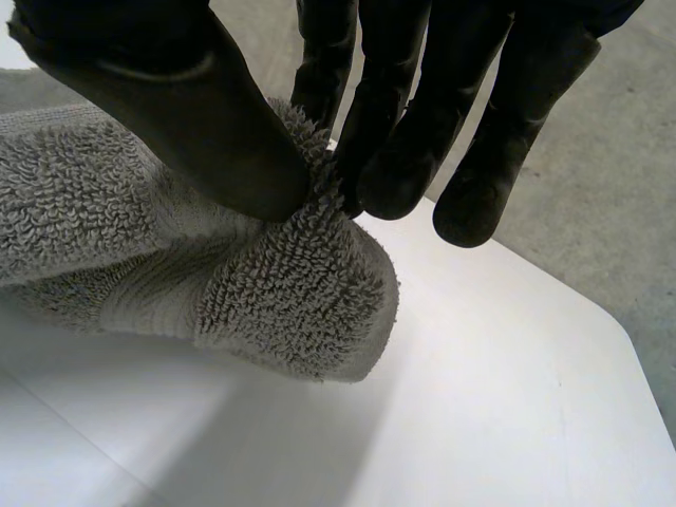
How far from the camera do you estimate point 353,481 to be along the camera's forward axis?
0.693ft

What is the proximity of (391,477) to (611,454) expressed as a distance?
0.22m

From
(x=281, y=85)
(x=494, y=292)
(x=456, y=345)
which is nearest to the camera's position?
(x=456, y=345)

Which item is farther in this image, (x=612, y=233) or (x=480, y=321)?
(x=612, y=233)

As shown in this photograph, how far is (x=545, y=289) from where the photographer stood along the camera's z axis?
0.55 metres

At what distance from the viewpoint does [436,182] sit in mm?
622

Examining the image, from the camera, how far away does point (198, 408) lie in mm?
199

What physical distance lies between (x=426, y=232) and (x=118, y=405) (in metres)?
0.42

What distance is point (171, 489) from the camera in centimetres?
16.8

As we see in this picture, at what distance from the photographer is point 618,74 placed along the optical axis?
0.49 metres

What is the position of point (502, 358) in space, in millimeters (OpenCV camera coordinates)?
(148, 96, 366)

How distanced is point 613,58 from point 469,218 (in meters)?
0.53

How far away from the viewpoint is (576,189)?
0.56 metres

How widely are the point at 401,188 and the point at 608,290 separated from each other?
61.3 cm

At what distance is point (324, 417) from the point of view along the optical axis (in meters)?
0.23

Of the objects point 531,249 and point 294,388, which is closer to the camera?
point 294,388

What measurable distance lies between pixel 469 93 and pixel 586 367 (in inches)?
16.36

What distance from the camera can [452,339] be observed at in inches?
14.10

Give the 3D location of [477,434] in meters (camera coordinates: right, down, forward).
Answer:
(0.098, 0.126, 0.282)

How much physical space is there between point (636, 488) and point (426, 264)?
10.06 inches

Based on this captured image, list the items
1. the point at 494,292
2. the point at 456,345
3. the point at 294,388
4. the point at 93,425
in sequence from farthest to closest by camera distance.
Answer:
the point at 494,292 → the point at 456,345 → the point at 294,388 → the point at 93,425

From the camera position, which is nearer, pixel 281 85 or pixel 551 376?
pixel 551 376

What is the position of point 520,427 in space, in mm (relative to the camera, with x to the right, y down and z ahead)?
(138, 132, 307)
